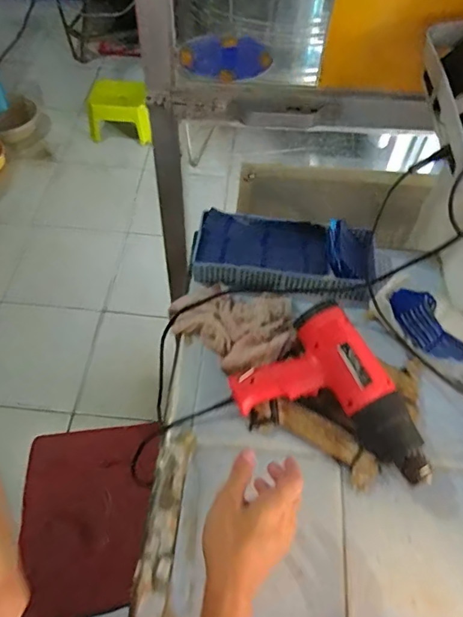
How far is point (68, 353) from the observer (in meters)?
1.715

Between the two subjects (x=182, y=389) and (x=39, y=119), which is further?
(x=39, y=119)

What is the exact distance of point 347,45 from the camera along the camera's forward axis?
700mm

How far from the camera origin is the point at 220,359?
0.692 meters

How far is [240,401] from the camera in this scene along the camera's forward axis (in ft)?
2.125

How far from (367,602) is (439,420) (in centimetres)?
25.1

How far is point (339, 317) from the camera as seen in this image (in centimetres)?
64.0

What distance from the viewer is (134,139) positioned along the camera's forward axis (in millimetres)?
2220

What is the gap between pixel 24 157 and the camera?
7.249ft

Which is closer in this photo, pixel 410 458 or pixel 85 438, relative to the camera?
pixel 410 458

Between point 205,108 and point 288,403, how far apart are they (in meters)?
0.494

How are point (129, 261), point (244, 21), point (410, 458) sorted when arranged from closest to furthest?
point (410, 458) < point (244, 21) < point (129, 261)

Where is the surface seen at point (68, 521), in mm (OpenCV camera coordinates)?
(-477, 621, 1399)

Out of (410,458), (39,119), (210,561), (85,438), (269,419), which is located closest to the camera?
(210,561)

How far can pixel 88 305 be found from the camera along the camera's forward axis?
1827 mm

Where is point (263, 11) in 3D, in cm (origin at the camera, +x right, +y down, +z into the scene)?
(10.8, -102.1, 164.4)

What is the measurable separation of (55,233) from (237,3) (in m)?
1.129

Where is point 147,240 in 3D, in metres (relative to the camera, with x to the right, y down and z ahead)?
(-0.346, -0.281, 1.973)

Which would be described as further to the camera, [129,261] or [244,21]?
[129,261]

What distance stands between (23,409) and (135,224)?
0.880 metres

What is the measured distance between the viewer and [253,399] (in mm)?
646

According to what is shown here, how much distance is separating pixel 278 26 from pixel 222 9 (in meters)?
0.229

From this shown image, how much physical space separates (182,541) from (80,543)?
3.177ft
